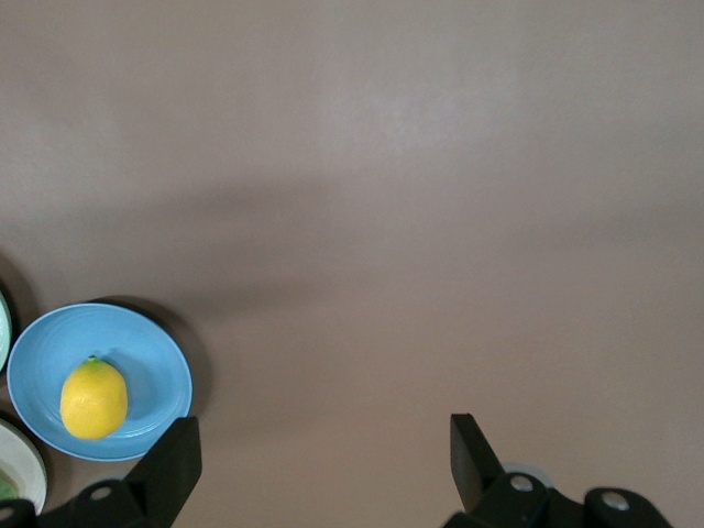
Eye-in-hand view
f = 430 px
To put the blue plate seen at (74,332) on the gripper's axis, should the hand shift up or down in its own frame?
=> down
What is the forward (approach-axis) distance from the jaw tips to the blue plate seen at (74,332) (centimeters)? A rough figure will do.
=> 31 centimeters
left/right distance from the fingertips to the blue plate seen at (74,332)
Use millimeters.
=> 301 millimeters left
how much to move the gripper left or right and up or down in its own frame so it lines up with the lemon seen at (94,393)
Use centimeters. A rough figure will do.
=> 26 centimeters left, 11 centimeters down
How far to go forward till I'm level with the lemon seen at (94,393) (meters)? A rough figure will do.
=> 0.27 meters
